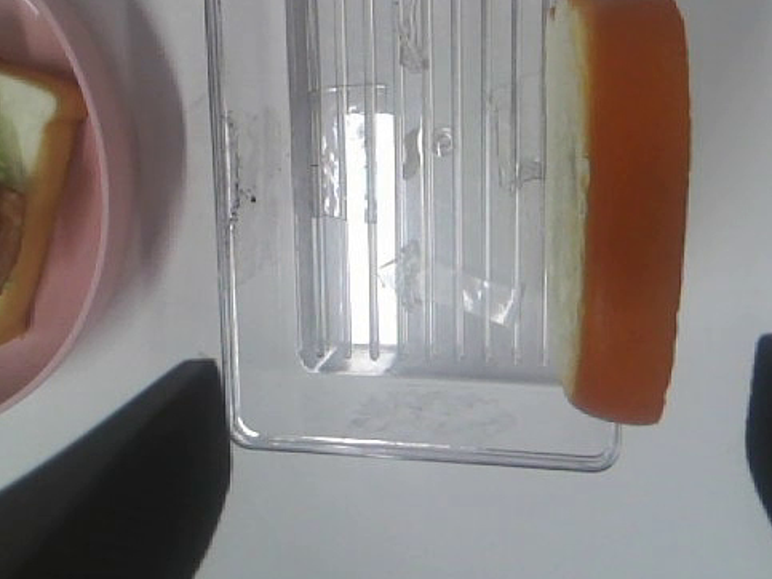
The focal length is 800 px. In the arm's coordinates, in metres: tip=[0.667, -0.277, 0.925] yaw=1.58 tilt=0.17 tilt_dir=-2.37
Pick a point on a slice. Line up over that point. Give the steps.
Slice: at (617, 202)
Where the gripper would land: (520, 166)
Error right in the image ≈ 0.024 m
Error up in the image ≈ 0.020 m, after correcting for the viewing angle (in raw pixels, the point is below the landing spot)
Image right, in the arm's axes = (cos(yaw), sin(yaw)) = (cos(1.58), sin(1.58)) = (-0.009, 1.000)
Image up, in the arm's axes = (-sin(yaw), cos(yaw)) = (-1.000, -0.009)
Move = error right × image right + error up × image up = 0.024 × (-0.009, 1.000) + 0.020 × (-1.000, -0.009) = (-0.020, 0.024) m
Goal = tip + move = (0.667, -0.277) + (-0.020, 0.024) = (0.647, -0.253) m
Distance to move = √((-0.020)² + 0.024²) = 0.031 m
Lined up before moving (within 0.02 m)? 0.031 ≥ 0.02, so no
